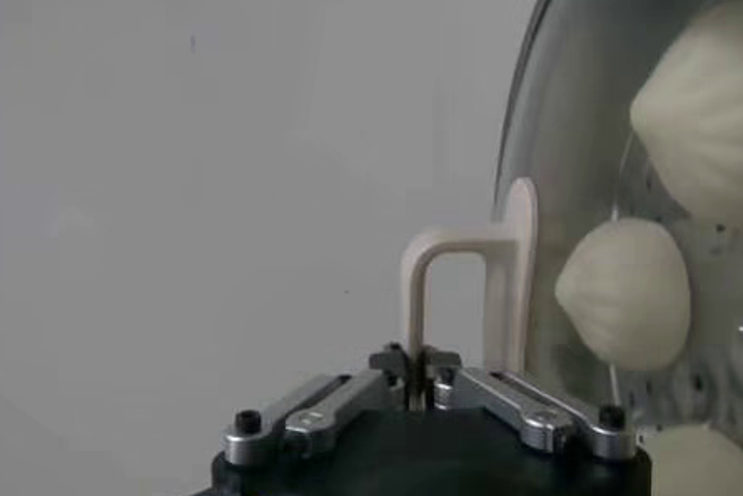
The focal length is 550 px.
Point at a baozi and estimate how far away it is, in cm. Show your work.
Position in the image: (621, 291)
Edge pixels: (591, 233), (672, 358)
Size in the image = sqrt((672 - 591)^2 + (358 - 233)^2) = 149 px
Actual size: about 6.9 cm
Depth = focal length * actual size / size in the image = 550 * 6.9 / 149 = 25.5 cm
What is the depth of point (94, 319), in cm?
53.3
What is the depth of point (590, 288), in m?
0.265
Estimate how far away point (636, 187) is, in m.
0.287
